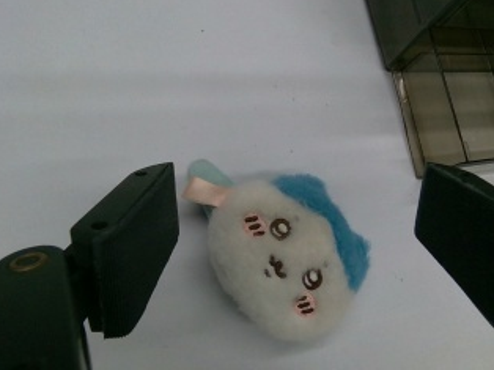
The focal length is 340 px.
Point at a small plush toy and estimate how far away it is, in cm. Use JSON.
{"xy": [288, 251], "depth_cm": 12.0}
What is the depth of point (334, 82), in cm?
18.8
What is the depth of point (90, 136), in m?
0.144
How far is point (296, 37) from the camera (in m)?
0.189
